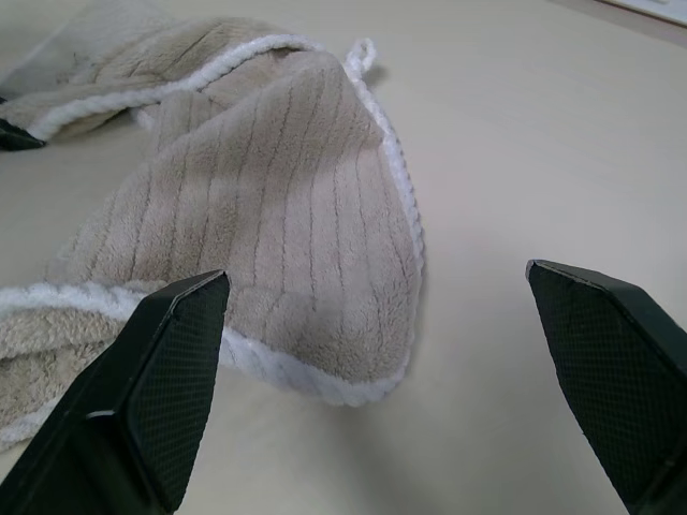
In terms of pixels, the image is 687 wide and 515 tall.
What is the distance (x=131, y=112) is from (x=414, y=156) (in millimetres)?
164

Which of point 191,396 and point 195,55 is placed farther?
point 195,55

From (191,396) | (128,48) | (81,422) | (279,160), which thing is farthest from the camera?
(128,48)

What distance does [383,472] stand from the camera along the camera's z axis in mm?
129

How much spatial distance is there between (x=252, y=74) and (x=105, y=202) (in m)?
0.118

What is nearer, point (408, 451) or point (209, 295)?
point (209, 295)

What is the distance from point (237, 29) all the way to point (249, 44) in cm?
1.7

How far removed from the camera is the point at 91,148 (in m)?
0.226

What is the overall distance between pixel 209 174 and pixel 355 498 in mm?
125

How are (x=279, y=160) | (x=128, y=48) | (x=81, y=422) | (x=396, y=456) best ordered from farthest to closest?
(x=128, y=48), (x=279, y=160), (x=396, y=456), (x=81, y=422)

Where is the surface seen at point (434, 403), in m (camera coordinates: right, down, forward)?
(0.031, 0.048, 0.138)

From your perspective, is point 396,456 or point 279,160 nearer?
point 396,456

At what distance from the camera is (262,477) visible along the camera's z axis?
0.129 meters

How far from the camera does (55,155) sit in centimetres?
22.5

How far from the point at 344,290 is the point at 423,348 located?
3.6 centimetres

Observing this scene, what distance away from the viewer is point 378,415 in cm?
13.7

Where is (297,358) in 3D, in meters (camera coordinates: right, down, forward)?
(-0.014, 0.035, 0.144)

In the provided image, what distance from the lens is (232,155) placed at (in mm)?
169

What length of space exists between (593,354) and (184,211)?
0.135 meters

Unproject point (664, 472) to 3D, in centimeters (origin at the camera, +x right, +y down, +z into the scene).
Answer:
(4.8, 3.1, 6.1)

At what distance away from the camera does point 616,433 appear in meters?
0.070

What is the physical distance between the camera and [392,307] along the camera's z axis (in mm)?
157

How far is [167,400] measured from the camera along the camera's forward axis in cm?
6.6
